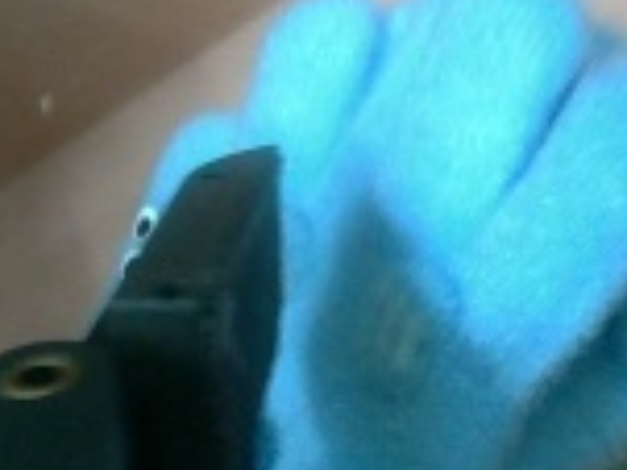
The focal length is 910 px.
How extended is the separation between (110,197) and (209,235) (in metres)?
0.143

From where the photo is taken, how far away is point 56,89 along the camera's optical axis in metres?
0.213

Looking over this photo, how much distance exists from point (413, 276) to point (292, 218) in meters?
0.021

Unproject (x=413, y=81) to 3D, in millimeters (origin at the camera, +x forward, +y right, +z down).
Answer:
(96, 11, -17)

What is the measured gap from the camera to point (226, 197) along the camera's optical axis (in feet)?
0.296

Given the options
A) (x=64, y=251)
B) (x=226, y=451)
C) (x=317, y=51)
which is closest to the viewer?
(x=226, y=451)

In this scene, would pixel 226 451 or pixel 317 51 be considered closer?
pixel 226 451

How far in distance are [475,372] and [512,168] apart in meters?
0.020

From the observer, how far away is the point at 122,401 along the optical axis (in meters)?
0.073

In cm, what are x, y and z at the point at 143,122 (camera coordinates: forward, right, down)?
(22.3, -4.1, -2.8)

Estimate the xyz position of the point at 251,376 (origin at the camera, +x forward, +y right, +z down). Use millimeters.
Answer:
(83, -5, 13)

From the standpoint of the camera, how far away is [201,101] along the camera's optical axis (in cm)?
21.9

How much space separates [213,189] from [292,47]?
0.031 metres

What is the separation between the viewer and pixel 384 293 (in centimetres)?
9.0

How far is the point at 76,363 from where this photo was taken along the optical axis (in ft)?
0.232

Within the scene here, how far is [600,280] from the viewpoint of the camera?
0.271 feet

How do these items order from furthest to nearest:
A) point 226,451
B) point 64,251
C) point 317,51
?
point 64,251
point 317,51
point 226,451

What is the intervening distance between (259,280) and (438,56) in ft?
0.099

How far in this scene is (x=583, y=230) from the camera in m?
0.084

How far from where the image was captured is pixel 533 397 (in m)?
0.084

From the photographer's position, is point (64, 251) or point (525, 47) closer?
point (525, 47)

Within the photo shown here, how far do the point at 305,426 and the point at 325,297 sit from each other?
0.013 m

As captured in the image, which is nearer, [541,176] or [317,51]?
[541,176]
